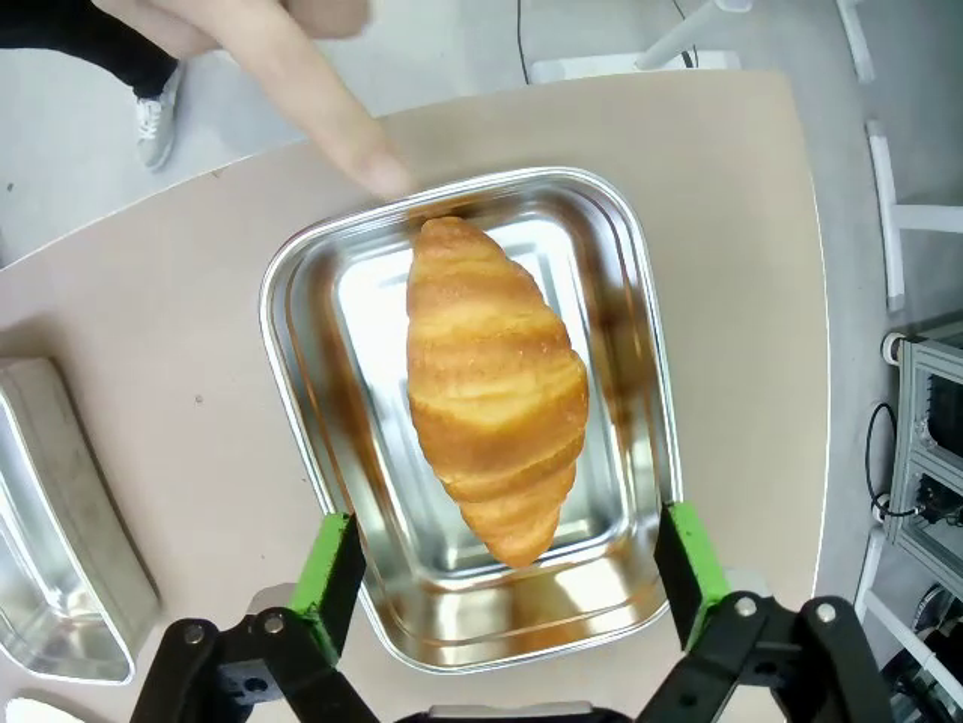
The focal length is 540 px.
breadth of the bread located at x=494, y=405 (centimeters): 6.3
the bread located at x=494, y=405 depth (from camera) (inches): 7.1
